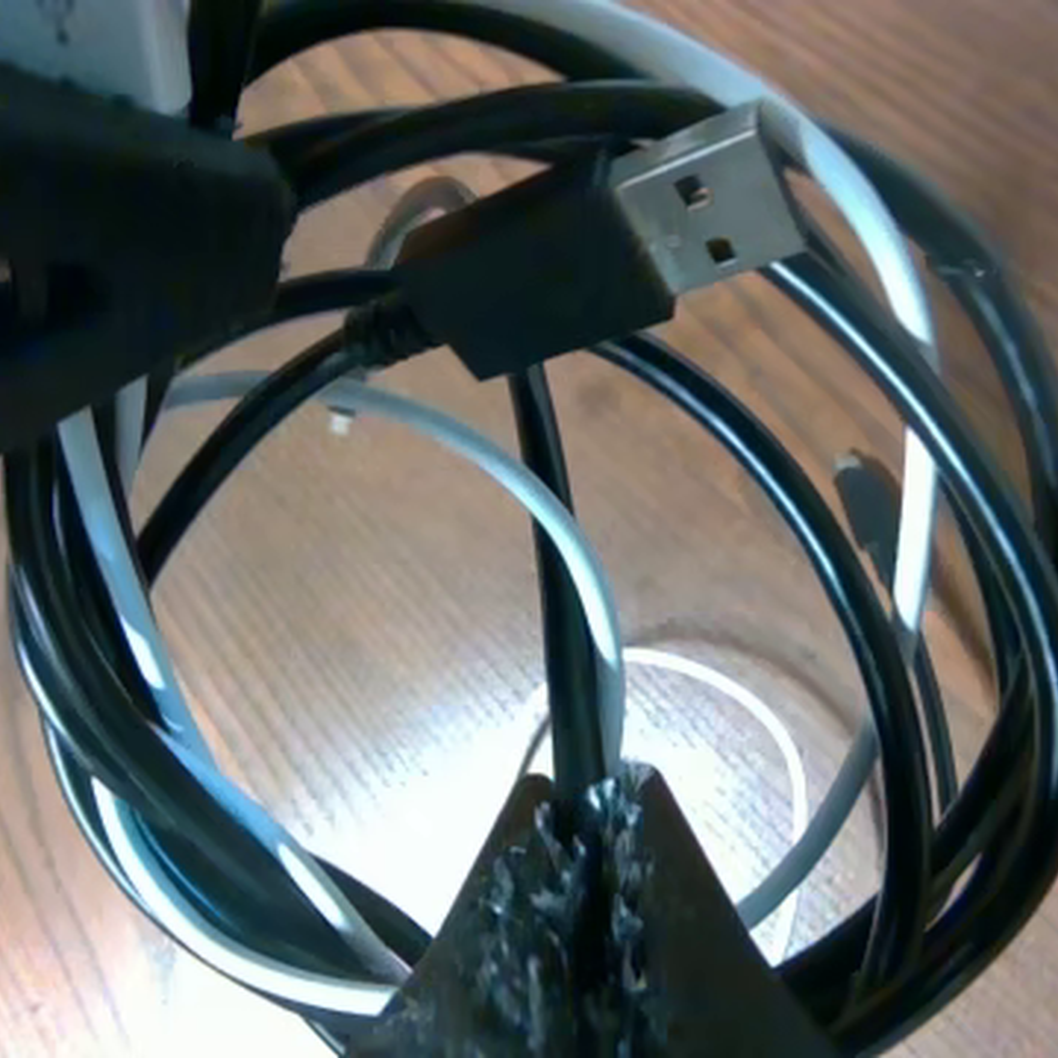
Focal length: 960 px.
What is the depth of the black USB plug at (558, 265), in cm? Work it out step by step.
Real span ≈ 3.3 cm
Edge pixels: (423, 323), (777, 173)
Span in pixels = √((777 - 423)² + (323 - 173)²) = 384 px
Distance = focal length · real span / span in pixels = 960 · 3.3 / 384 = 8.2 cm
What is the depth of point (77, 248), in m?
0.065
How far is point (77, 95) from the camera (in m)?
0.063
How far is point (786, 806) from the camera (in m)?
0.243
